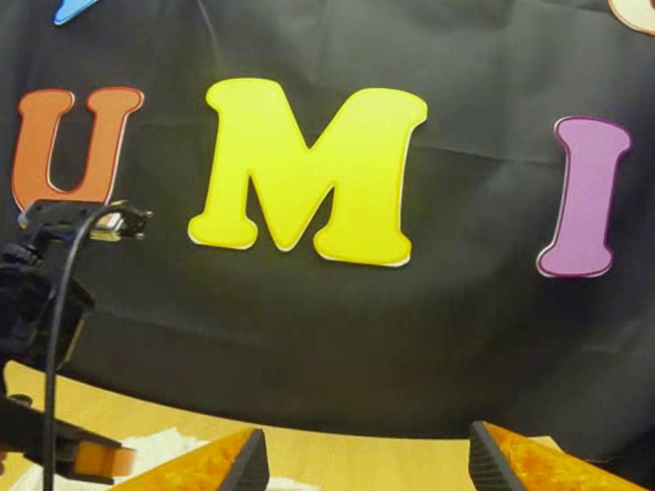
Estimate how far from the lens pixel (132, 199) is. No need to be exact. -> 27in
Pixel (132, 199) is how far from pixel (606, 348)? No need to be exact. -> 36in
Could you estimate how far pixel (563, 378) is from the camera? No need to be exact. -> 26in
